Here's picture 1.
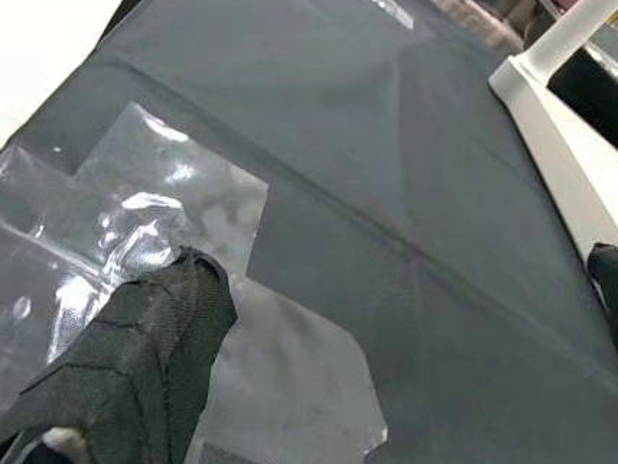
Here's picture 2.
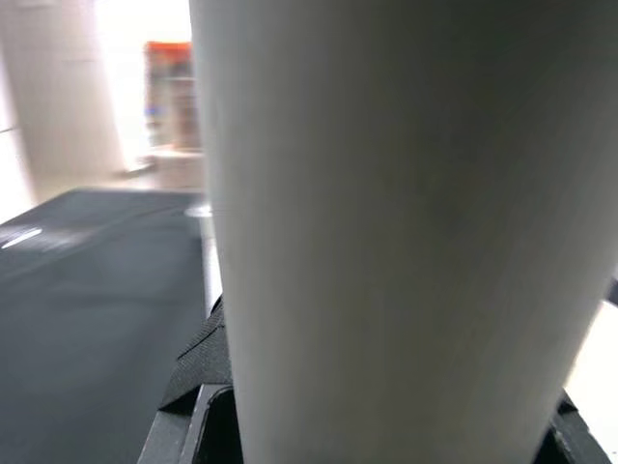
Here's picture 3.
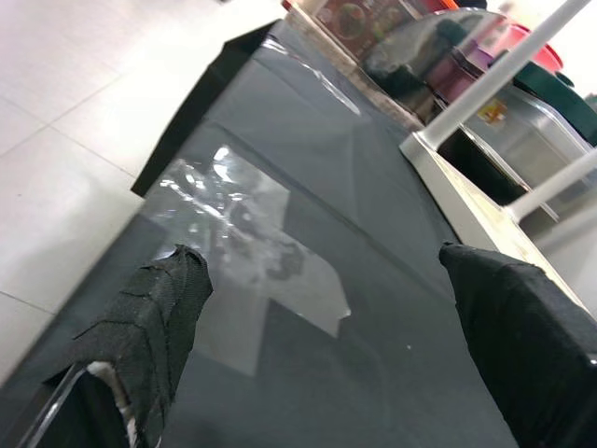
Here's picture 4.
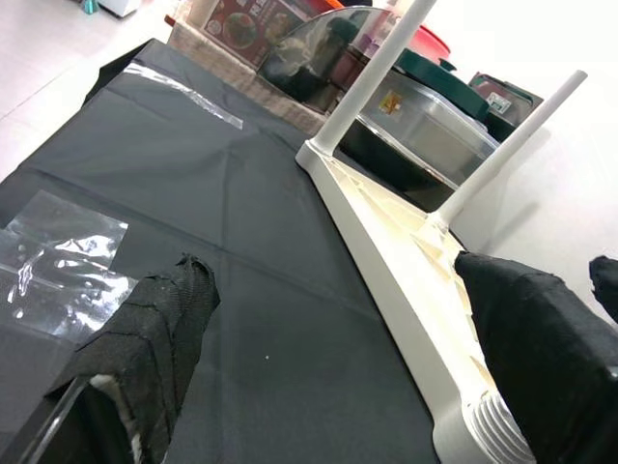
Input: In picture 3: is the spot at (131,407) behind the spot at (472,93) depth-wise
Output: No
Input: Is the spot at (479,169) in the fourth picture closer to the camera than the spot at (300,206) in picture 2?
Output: No
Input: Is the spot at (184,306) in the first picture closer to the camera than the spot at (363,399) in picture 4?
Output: Yes
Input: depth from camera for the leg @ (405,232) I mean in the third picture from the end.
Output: 43 mm
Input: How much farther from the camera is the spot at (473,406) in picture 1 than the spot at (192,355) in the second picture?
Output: 131 mm
